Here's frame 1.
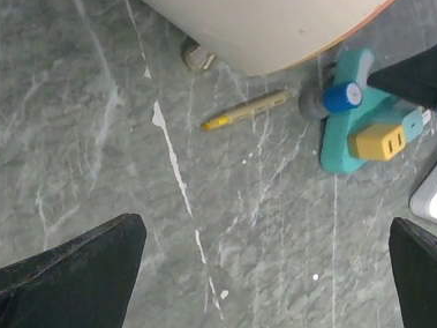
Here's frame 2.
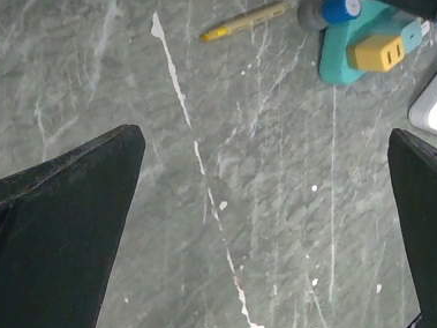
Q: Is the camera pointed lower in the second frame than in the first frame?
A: yes
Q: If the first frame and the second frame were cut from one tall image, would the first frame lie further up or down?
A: up
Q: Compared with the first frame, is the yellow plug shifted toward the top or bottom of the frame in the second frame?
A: top
